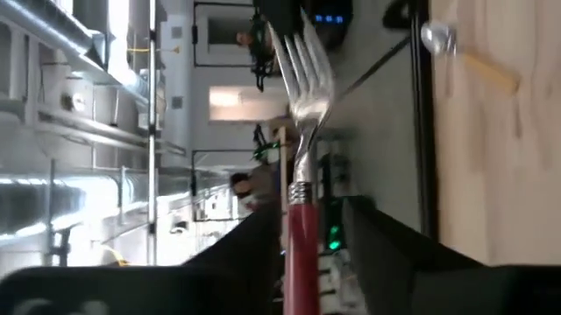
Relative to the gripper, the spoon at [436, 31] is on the right.
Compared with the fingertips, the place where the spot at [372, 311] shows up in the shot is lower.
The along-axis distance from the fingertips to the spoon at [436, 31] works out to 37.2 cm.
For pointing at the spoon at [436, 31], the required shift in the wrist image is up.
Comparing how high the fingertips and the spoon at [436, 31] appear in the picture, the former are lower.
